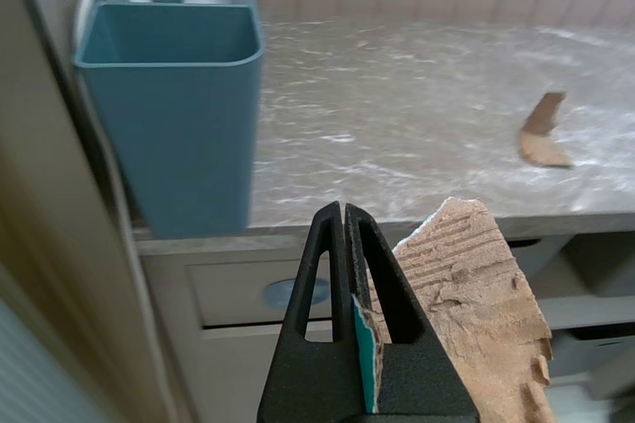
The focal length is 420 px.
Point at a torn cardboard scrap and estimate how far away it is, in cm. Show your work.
Pixel: (540, 151)
Endpoints: (540, 100), (547, 165)
Size in pixels = √((547 - 540)² + (165 - 100)²) = 65 px
True size ≈ 8.4 cm
Depth = focal length × true size / size in pixels = 420 × 8.4 / 65 = 54.3 cm
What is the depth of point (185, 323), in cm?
62.1
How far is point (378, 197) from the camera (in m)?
0.464
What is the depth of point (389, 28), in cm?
74.9
